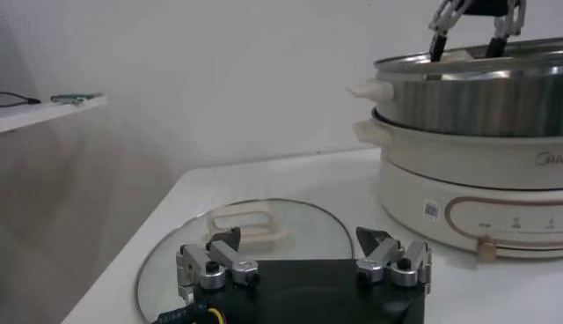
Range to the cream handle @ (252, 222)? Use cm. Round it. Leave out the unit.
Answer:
37
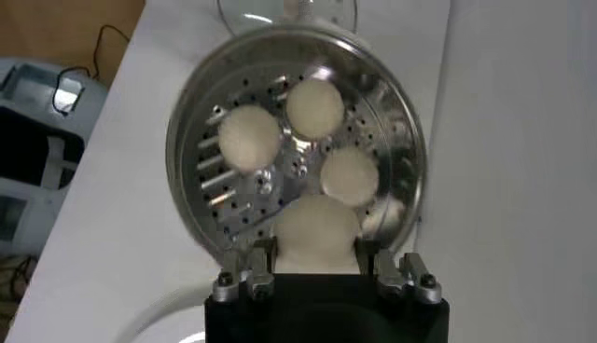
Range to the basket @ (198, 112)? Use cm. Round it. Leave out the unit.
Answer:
36
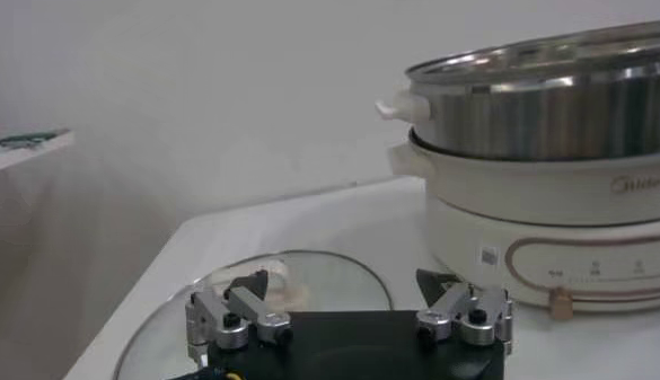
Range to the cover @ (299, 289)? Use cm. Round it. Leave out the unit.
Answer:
38
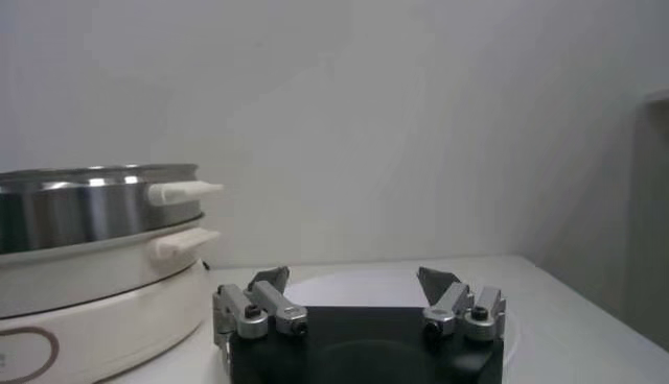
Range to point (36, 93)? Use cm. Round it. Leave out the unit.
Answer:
76
